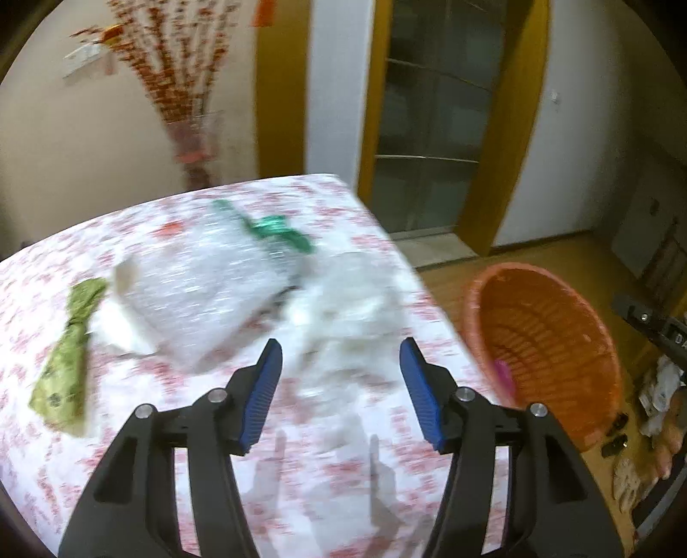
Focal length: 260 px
Distance from camera: which is greater, the point at (x=131, y=195) or the point at (x=226, y=310)? -> point at (x=131, y=195)
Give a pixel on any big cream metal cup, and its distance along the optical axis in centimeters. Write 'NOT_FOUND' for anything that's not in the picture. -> NOT_FOUND
Depth estimate for the green foil scrap at (x=278, y=230), please. (Unit: centimeters) Just the number. Write 'NOT_FOUND' for anything that's not in the picture. -> 22.7
